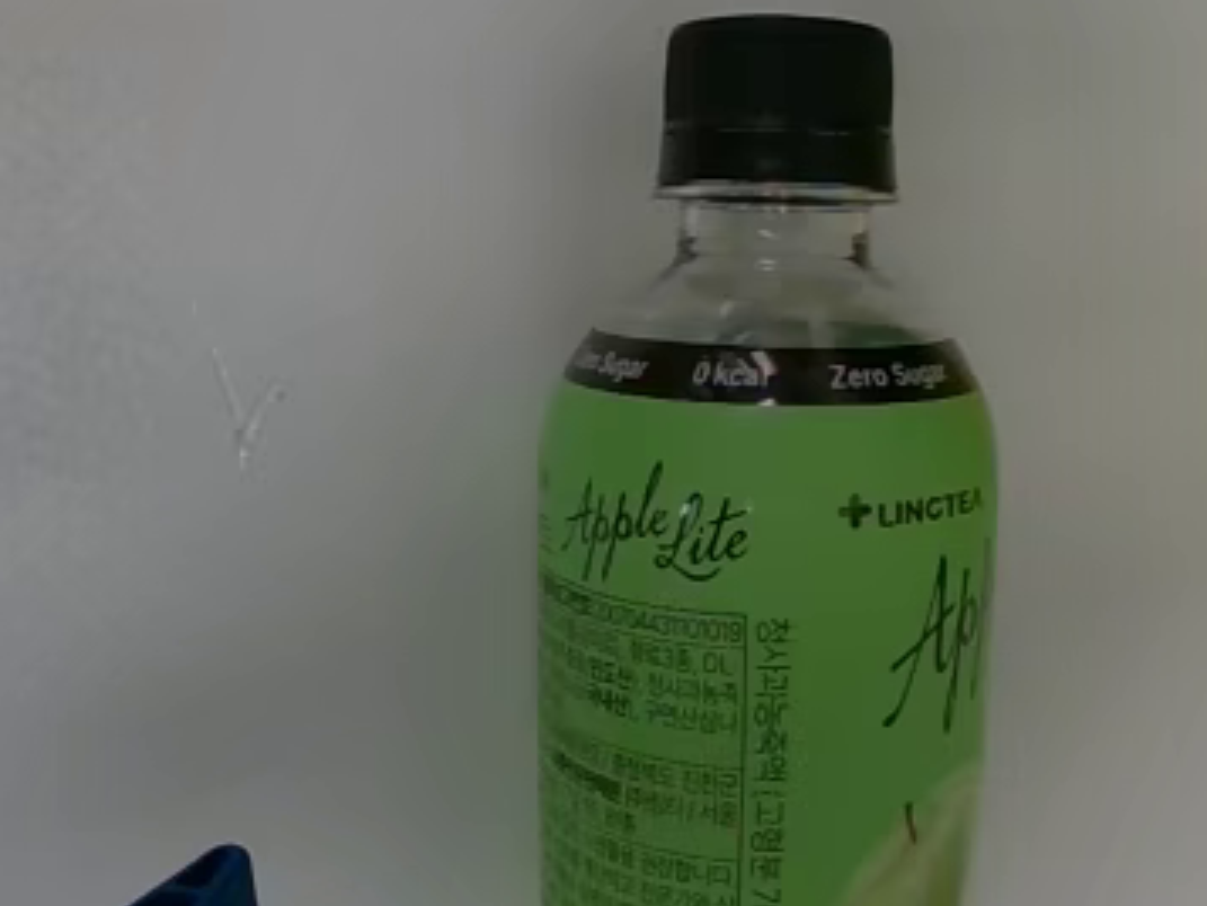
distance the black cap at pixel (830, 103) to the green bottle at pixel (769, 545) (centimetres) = 5.6
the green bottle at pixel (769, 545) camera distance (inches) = 6.1
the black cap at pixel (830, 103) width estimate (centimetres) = 2.0
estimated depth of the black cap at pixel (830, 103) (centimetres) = 16.6
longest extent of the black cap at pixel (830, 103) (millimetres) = 29
